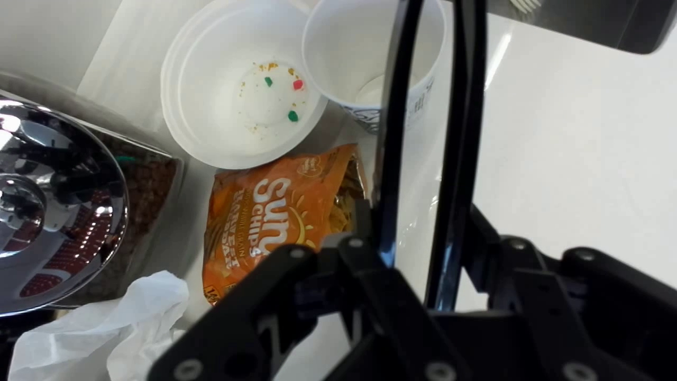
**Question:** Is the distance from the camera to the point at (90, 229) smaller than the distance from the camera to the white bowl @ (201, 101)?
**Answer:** yes

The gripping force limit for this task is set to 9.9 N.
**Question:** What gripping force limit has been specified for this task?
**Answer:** The specified gripping force limit is 9.9 N.

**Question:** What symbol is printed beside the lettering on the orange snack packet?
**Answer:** A stylised sun

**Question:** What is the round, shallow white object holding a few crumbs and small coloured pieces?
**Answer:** A white bowl

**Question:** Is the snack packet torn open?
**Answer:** Yes, the snack packet is open at one end.

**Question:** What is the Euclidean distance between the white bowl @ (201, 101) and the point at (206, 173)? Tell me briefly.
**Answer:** Close to 7.0 centimetres.

